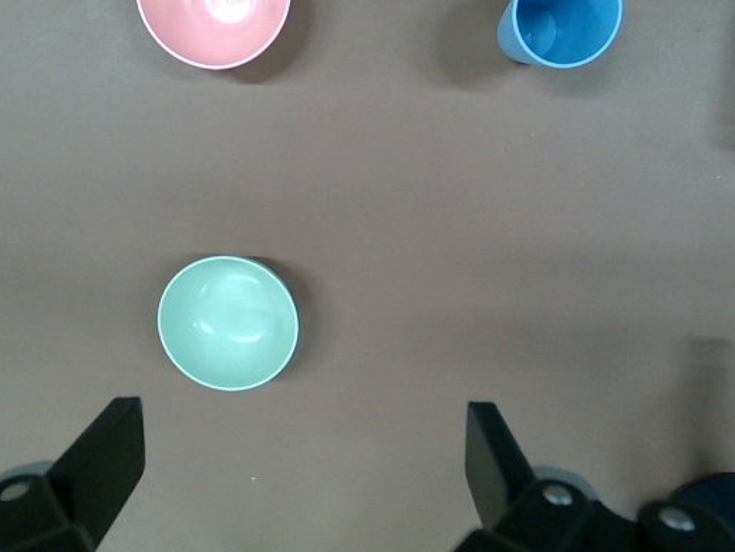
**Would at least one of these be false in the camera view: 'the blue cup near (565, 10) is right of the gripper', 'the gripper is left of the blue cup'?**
no

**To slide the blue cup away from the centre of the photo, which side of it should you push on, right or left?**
left

